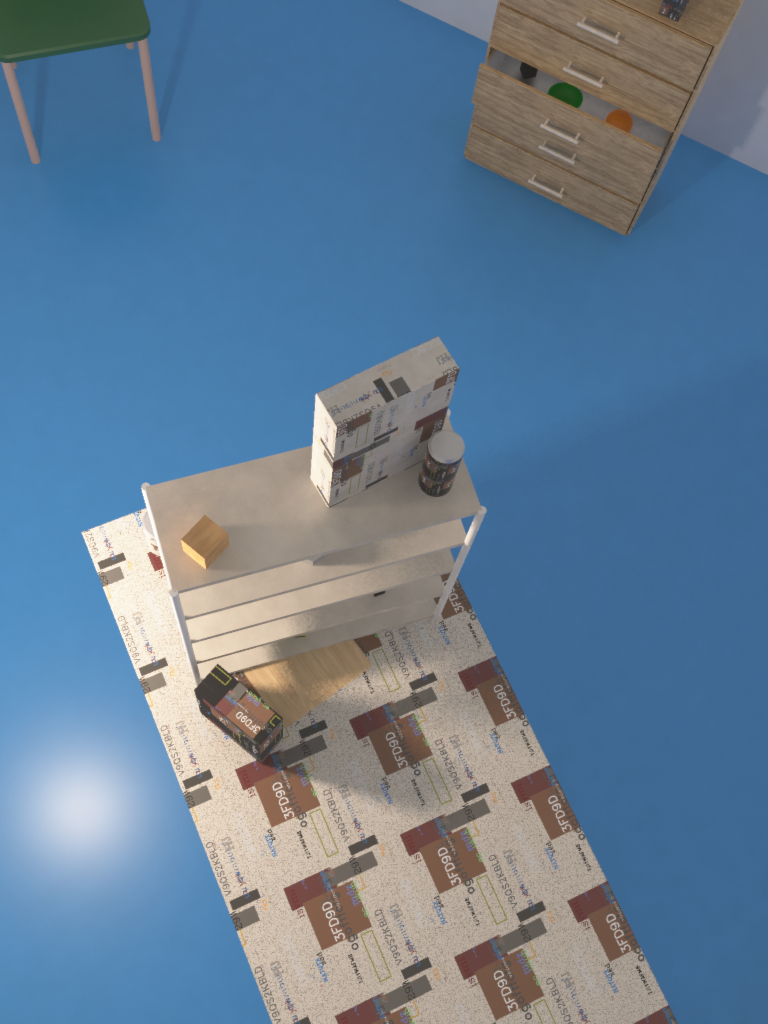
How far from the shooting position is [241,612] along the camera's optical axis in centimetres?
196.7

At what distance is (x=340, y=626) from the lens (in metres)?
2.258

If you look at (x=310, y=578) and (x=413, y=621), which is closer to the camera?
(x=310, y=578)

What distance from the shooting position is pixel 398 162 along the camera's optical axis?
12.265ft

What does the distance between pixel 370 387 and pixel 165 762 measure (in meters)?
1.756

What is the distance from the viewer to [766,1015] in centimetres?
288.0

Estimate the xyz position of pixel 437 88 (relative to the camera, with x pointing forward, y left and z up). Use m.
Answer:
(3.862, -0.177, 1.401)

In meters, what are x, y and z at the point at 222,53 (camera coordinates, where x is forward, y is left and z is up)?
(3.841, 0.531, 1.508)

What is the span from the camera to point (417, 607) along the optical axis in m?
2.285

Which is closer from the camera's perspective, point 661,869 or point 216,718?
point 216,718

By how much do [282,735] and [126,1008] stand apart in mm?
1070

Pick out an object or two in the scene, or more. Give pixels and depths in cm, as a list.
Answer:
- can (441, 463): 165.6 cm
- box (380, 420): 155.3 cm

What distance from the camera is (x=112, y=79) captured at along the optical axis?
12.354 ft

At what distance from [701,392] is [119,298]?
5.791 ft

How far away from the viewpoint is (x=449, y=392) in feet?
5.243

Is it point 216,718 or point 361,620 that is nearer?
point 216,718

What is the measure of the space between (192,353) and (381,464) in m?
1.848

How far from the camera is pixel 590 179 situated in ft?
11.670
